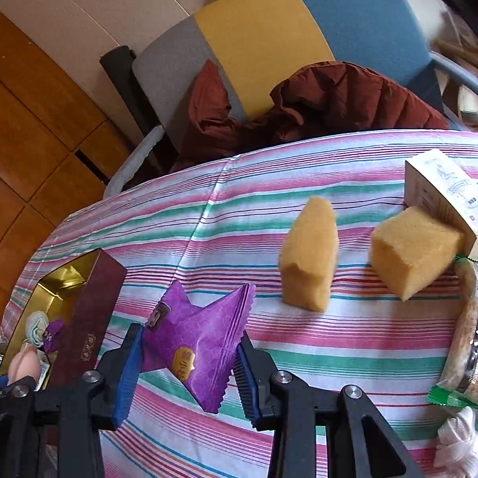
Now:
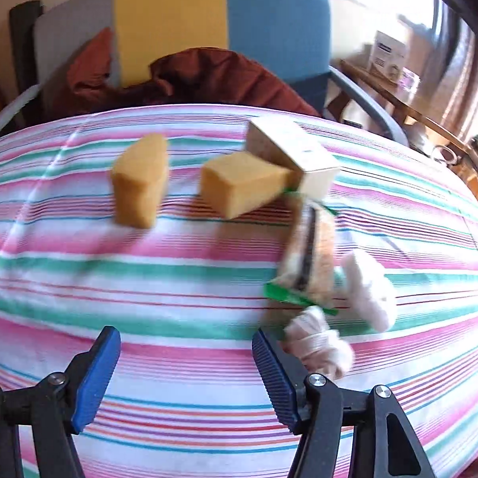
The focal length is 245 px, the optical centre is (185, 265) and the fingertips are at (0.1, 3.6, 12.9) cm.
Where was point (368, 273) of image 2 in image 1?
out of view
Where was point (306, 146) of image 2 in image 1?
[469, 194]
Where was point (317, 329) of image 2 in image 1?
[465, 436]
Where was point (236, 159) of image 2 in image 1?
[407, 226]
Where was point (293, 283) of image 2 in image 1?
[457, 384]
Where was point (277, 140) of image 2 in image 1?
[441, 190]
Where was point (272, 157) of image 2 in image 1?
[439, 212]
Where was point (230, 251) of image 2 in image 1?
[403, 337]
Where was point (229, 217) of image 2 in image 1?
[404, 299]
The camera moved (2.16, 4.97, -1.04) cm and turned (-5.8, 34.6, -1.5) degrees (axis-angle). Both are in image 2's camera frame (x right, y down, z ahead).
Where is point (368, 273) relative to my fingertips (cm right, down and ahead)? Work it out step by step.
Same point in image 1: out of view, so can't triangulate
Estimated depth ≈ 14.0 cm
Right of the camera ≈ 13.2 cm
Down from the camera ≈ 0.5 cm
From the fingertips = (right, down, depth) − fingertips = (13.2, 0.5, 14.0) − (0.1, 3.6, 12.9) = (13.1, -3.1, 1.1) cm
Between the fingers? no
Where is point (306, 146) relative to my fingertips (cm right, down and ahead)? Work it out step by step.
Same point in image 1: (469, 194)
Lens distortion: too large to triangulate
Estimated depth ≈ 19.4 cm
Right of the camera ≈ 11.6 cm
Down from the camera ≈ -11.5 cm
From the fingertips = (right, down, depth) − fingertips = (11.6, -11.5, 19.4) − (0.1, 3.6, 12.9) = (11.5, -15.1, 6.5) cm
Between the fingers? no
